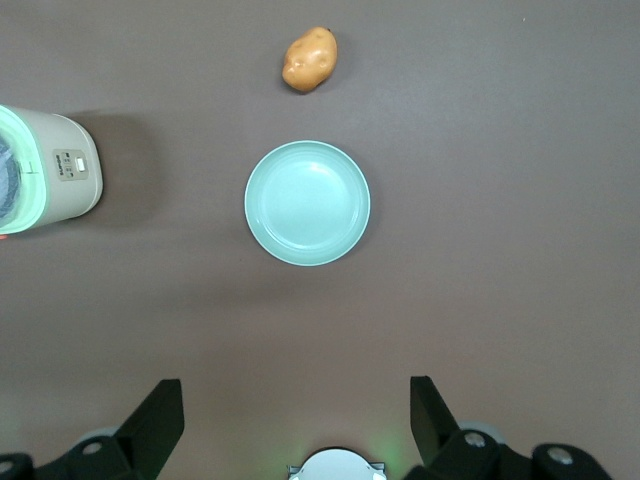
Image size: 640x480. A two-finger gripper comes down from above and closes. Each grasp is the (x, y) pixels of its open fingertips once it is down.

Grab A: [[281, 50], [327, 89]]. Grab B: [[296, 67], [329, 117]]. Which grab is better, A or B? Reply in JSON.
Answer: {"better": "A", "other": "finger_hits_object"}

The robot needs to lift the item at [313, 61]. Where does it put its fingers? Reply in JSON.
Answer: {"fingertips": [[293, 37], [328, 87]]}

